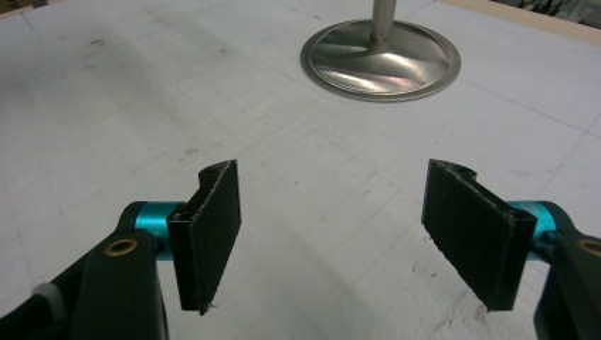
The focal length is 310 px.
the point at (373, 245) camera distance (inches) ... 6.6
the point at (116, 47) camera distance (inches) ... 13.4
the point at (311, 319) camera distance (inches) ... 5.7
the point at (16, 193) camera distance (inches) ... 8.2
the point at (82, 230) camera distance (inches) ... 7.4
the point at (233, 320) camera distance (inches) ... 5.8
